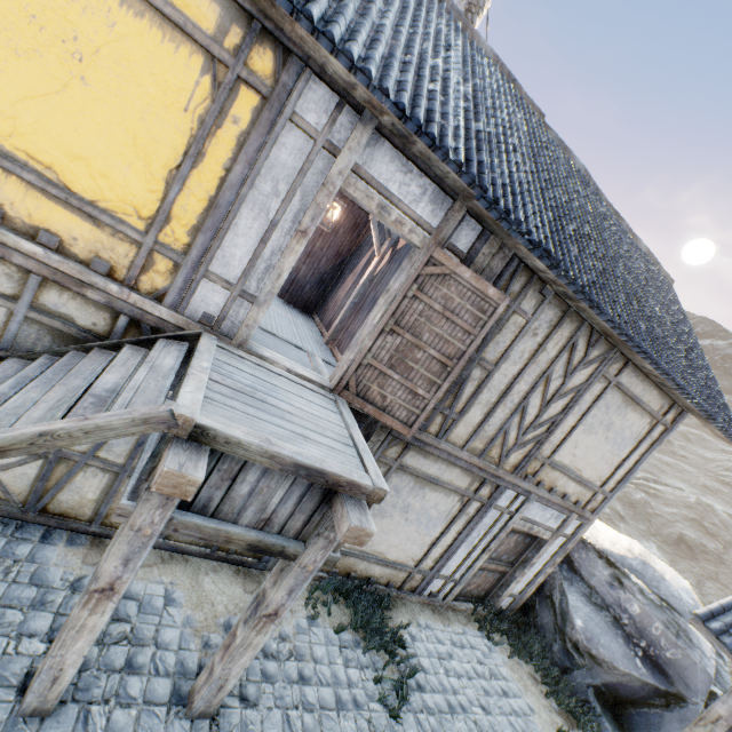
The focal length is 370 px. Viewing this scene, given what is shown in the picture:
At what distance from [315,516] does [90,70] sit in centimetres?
419

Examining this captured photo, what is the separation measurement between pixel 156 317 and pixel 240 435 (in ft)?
6.61

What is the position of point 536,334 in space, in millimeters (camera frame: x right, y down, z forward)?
(2524, -464, 5402)

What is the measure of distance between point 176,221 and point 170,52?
1.36 m

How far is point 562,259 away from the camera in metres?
4.41

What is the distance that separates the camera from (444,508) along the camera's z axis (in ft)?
20.6

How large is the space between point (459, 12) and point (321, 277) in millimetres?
5605

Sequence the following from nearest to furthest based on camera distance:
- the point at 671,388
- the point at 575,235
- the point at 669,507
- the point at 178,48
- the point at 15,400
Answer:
the point at 15,400
the point at 178,48
the point at 575,235
the point at 671,388
the point at 669,507

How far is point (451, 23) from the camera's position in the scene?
219 inches

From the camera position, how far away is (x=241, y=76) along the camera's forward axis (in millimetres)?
3305

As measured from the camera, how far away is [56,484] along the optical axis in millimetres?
4215

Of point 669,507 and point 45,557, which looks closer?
point 45,557

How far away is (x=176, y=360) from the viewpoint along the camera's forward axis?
3.40 metres

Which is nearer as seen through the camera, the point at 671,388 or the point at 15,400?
the point at 15,400

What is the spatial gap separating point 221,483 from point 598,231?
7.15m

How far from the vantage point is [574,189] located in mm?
6609

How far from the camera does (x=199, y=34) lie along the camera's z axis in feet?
10.2

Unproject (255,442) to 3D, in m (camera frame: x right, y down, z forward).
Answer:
(-0.81, 0.56, 2.67)

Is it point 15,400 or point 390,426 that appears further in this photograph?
point 390,426

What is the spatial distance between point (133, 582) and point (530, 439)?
602 centimetres

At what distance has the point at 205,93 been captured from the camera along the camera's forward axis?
3303 millimetres

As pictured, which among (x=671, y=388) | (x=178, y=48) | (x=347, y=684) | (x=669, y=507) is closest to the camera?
(x=178, y=48)

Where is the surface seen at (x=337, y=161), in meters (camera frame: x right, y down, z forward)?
(-0.29, -2.09, 3.75)
